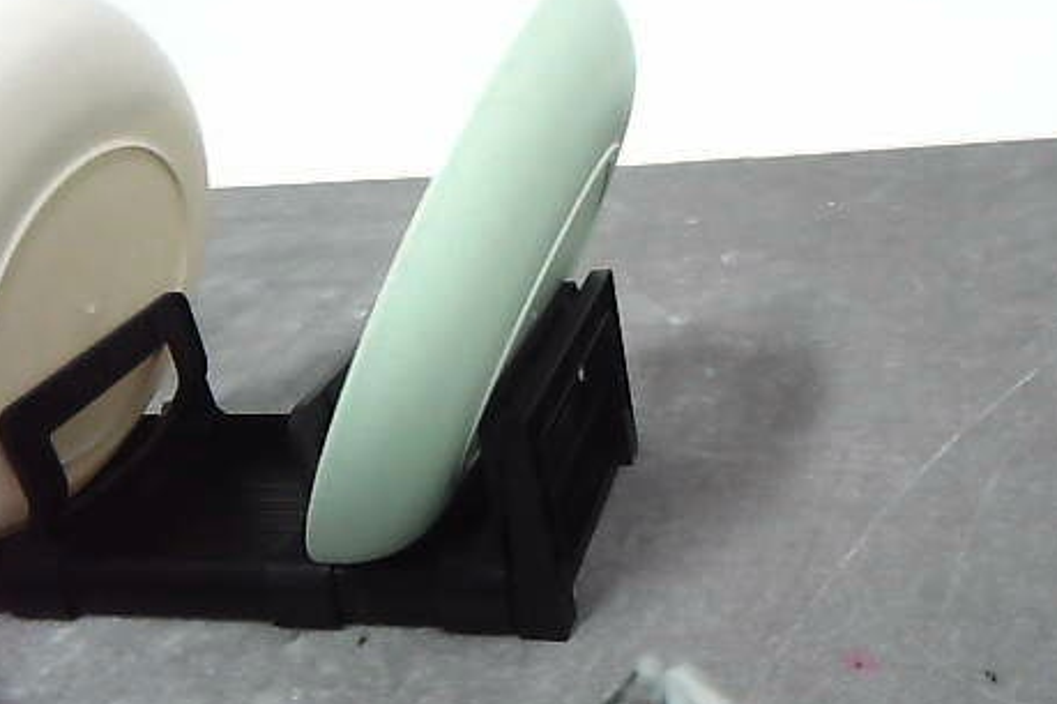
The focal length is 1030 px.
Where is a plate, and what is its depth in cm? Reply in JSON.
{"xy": [500, 226], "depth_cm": 24.8}
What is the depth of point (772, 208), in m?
0.65
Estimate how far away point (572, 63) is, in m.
0.27
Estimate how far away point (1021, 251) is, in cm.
54.9
